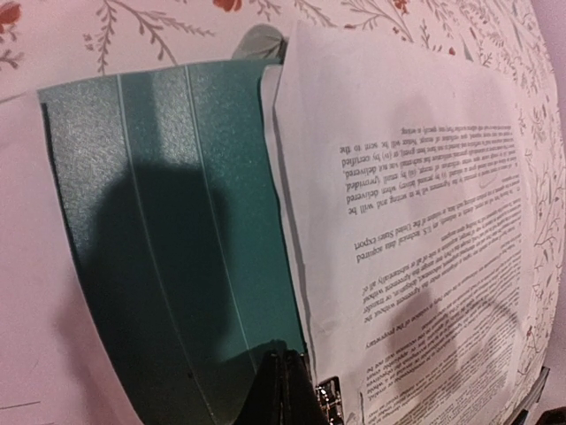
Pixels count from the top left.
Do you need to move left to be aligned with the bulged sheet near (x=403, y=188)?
no
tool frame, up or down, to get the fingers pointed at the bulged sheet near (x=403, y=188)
up
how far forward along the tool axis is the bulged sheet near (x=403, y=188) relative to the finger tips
approximately 4.7 centimeters
